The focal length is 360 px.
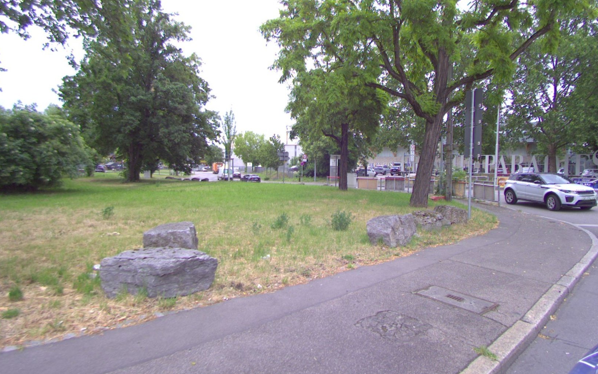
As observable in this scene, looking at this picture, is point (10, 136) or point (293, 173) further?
point (293, 173)

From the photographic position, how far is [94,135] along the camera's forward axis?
89.7ft

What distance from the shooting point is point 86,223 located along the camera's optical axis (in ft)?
27.0

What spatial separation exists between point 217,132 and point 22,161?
23578 millimetres

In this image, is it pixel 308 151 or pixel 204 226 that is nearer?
pixel 204 226

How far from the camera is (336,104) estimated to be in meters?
16.0

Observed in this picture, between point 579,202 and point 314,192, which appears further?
point 314,192

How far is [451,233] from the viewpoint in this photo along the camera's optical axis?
27.7ft

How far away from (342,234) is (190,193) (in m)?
11.1

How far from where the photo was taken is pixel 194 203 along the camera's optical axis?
40.7 ft

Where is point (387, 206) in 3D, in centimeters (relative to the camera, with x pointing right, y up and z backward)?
(329, -70, -1360)

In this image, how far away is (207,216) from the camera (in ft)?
31.3

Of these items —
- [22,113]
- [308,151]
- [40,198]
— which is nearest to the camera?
[40,198]

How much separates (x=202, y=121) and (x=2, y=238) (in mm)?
28796

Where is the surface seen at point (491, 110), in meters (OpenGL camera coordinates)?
(21.17, 8.04, -39.94)

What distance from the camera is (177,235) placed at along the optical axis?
5.31 m

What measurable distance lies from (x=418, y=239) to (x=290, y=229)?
2.64 metres

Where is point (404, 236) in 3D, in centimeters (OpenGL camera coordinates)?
(195, -88, -676)

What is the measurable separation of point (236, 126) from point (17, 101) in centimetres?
1736

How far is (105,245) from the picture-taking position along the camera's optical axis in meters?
6.08

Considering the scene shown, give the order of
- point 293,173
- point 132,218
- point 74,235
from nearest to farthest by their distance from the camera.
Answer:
point 74,235, point 132,218, point 293,173

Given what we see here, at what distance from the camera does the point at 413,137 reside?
3832cm

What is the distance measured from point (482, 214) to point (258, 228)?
8.24m
